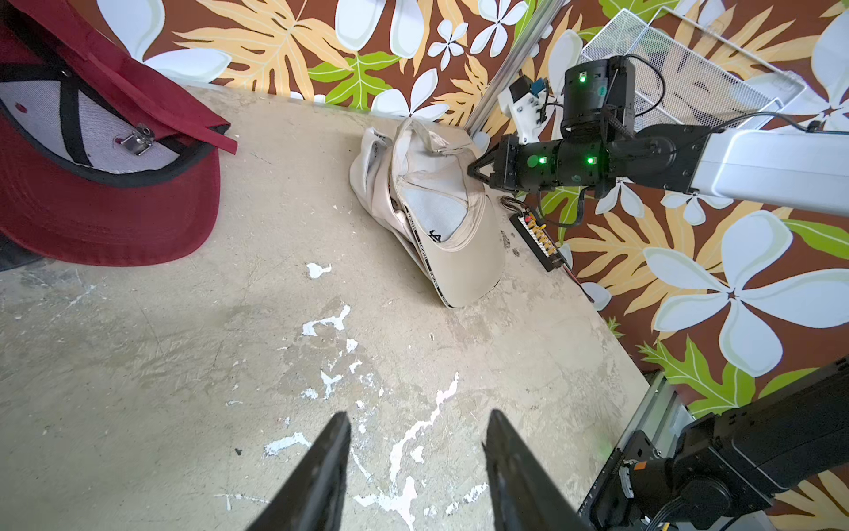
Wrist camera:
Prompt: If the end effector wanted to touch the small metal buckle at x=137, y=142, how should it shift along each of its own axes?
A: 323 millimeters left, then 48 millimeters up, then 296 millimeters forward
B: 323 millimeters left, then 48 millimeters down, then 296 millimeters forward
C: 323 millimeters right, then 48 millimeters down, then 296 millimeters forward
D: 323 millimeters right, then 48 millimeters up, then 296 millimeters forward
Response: A

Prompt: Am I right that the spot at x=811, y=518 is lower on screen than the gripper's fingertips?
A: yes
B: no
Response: A

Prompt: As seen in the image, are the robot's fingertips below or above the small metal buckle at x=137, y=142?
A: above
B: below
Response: B

